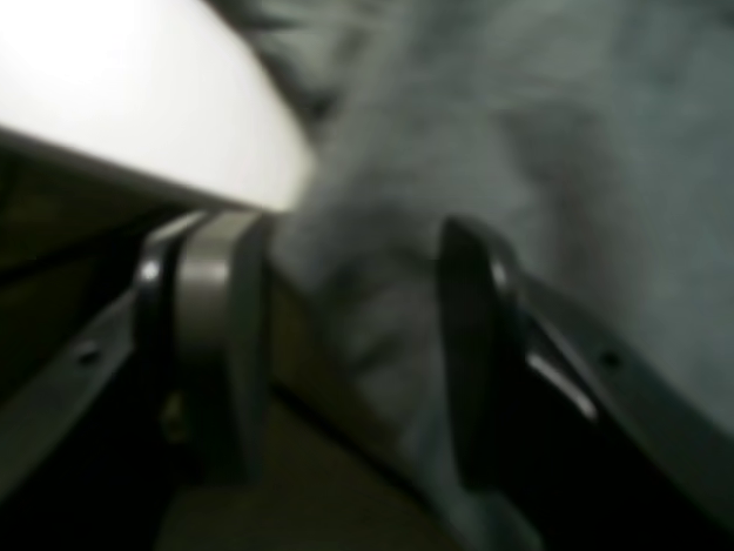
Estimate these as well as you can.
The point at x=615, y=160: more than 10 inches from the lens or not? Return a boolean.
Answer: False
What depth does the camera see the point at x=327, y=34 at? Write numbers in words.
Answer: Six inches.
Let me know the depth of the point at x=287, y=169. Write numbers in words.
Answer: Five inches.
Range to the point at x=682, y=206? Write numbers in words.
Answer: Five inches.
